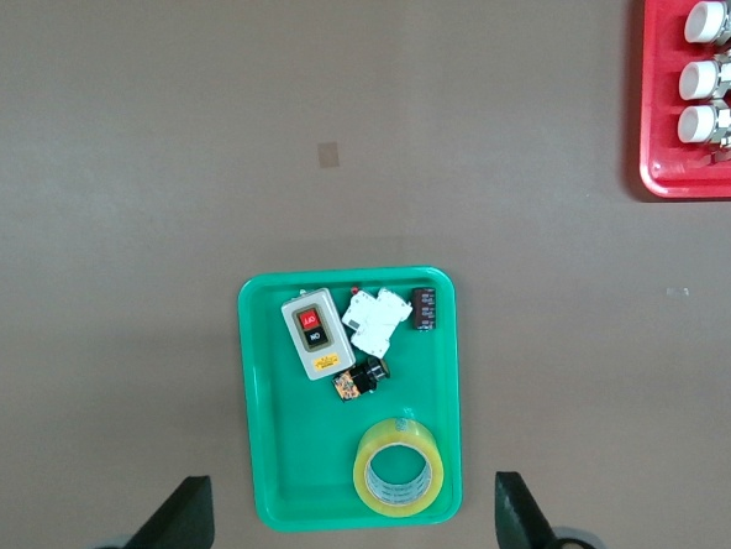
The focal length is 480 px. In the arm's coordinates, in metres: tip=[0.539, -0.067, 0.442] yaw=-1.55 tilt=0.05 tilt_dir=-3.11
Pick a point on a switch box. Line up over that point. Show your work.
Switch box: pixel (315, 338)
Where the gripper would land: (378, 307)
Error right in the image ≈ -0.074 m
Error up in the image ≈ -0.032 m
Image right, in the arm's axes = (cos(yaw), sin(yaw)) = (cos(-1.55), sin(-1.55)) = (0.021, -1.000)
Image up, in the arm's axes = (-sin(yaw), cos(yaw)) = (1.000, 0.021)
Move = error right * image right + error up * image up = -0.074 * (0.021, -1.000) + (-0.032) * (1.000, 0.021) = (-0.034, 0.073) m
New position = tip + move = (0.539, -0.067) + (-0.034, 0.073) = (0.505, 0.006) m
Distance to move = sqrt((-0.034)^2 + 0.073^2) = 0.081 m
Already lined up (within 0.02 m)? 0.081 >= 0.02, so no
